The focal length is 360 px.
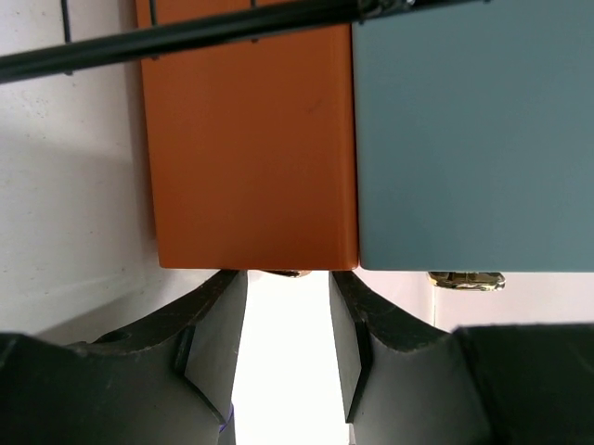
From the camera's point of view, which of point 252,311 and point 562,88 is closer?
point 562,88

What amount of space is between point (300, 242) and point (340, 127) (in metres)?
0.04

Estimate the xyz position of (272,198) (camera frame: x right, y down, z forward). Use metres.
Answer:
(-0.008, -0.009, 0.114)

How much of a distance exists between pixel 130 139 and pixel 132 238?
0.109 ft

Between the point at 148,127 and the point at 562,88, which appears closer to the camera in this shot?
the point at 562,88

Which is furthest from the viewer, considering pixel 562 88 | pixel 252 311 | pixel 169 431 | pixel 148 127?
pixel 252 311

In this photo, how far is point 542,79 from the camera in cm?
9.3

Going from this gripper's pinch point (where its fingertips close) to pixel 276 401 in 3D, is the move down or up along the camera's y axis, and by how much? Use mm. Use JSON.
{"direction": "down", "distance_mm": 108}

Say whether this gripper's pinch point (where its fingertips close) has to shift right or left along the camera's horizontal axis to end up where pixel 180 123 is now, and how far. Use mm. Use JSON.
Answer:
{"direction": "left", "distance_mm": 33}

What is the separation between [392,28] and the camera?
0.328 feet

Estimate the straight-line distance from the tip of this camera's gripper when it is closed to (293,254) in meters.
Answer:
0.04

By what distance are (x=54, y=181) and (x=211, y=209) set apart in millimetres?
44

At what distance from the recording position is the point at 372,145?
0.10m

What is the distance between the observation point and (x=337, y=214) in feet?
0.36

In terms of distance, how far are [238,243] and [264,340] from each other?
0.14 meters

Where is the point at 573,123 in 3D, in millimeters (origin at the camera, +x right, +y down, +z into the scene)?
(70, -27, 92)

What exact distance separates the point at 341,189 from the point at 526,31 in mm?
63

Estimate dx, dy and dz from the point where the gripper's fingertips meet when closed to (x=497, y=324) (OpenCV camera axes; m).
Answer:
(0.307, 0.130, 0.396)

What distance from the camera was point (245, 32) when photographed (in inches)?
1.97

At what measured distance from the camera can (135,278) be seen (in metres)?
0.12

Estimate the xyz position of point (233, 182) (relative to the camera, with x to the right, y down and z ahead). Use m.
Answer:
(-0.021, -0.015, 0.117)

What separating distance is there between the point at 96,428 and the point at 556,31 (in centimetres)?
12.7

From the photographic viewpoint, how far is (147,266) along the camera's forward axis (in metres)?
0.13

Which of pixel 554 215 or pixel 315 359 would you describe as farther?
pixel 315 359

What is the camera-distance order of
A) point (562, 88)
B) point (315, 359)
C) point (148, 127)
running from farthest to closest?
point (315, 359) > point (148, 127) > point (562, 88)

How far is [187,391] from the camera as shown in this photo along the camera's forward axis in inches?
2.92

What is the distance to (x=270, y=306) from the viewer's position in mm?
250
